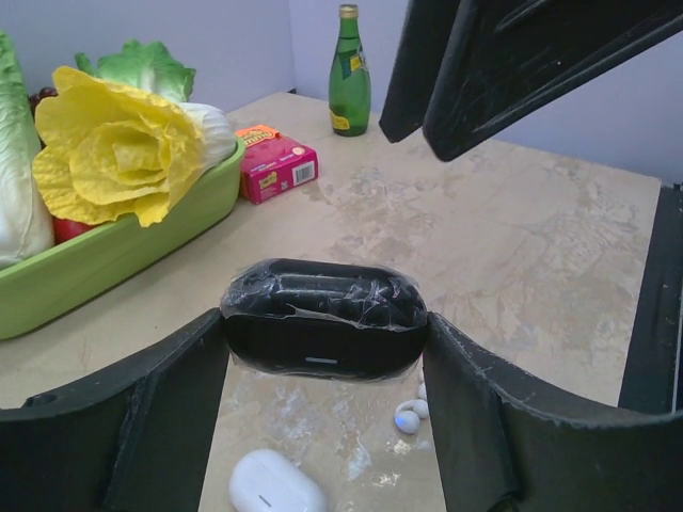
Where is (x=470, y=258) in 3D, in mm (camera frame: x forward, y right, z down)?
(444, 130, -1)

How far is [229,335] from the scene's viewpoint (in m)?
0.129

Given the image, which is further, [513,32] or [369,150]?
[369,150]

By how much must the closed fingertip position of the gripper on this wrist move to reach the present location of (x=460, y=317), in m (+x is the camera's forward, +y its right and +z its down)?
(0.232, 0.111, 0.029)

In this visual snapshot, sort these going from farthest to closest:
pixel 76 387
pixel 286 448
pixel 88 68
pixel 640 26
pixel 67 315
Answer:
pixel 88 68, pixel 67 315, pixel 286 448, pixel 640 26, pixel 76 387

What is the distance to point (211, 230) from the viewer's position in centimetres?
49.0

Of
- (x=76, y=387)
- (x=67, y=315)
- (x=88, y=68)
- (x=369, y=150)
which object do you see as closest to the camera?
(x=76, y=387)

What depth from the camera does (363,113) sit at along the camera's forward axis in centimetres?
67.0

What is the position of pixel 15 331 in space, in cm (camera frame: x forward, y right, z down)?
(35.8, -28.9, 6.3)

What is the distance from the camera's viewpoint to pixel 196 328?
127 mm

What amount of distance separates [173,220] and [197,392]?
13.56 inches

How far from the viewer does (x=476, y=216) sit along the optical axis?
0.506 metres

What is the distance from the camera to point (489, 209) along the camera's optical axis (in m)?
0.516

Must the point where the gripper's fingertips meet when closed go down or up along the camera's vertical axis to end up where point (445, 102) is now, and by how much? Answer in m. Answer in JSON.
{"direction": "up", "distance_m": 0.068}

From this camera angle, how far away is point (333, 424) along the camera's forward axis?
0.303m

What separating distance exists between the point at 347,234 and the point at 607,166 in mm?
445

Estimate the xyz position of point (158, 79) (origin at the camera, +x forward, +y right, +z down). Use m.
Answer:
(0.492, -0.227, -0.215)

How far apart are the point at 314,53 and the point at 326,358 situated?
849mm

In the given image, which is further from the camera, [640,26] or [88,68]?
[88,68]

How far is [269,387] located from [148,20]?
57.2cm

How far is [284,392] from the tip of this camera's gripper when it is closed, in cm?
19.7

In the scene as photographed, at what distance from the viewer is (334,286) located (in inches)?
4.97

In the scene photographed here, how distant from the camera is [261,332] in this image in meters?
0.125

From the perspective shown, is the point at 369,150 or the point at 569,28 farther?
the point at 369,150

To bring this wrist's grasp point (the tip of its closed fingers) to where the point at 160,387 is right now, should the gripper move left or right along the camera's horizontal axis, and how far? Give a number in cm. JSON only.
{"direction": "left", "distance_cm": 3.5}

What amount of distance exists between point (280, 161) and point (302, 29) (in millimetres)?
445

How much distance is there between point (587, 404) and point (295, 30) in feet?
3.016
